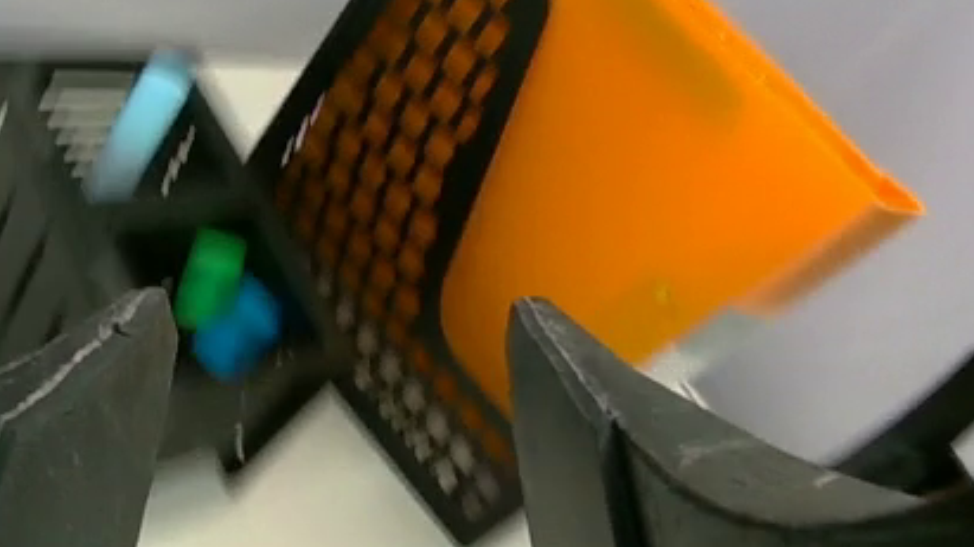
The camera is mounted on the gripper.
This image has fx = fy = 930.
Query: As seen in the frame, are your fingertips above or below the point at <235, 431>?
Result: The fingertips appear above the point at <235, 431> in the frame.
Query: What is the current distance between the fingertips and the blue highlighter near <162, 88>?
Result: It's 31.8cm.
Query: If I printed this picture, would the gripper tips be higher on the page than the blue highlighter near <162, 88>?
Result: No.
